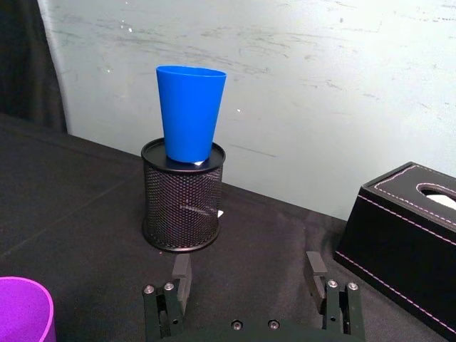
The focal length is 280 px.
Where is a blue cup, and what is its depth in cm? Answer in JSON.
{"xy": [190, 90], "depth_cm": 22.9}
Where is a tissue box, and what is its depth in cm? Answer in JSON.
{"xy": [397, 244], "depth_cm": 25.2}
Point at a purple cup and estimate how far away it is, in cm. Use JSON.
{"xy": [26, 302], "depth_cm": 16.0}
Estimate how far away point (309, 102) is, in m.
0.59
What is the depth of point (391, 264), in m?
0.26
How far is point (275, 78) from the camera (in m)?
0.60
